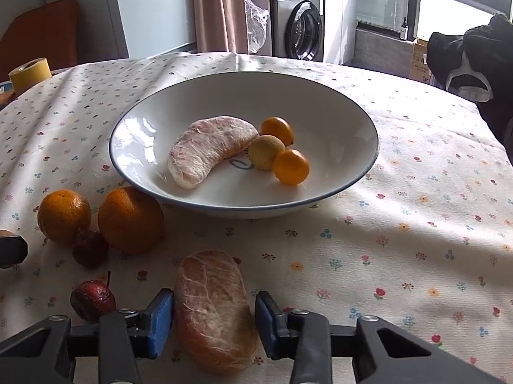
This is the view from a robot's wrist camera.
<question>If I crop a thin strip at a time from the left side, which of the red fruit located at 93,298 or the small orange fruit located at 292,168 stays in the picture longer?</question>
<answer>The small orange fruit</answer>
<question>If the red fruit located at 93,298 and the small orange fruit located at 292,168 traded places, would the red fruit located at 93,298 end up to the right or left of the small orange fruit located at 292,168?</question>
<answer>Right</answer>
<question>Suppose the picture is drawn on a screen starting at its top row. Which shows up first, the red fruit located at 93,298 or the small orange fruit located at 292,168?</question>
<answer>The small orange fruit</answer>
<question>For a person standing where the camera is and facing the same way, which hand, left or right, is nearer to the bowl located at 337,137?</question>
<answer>Right</answer>
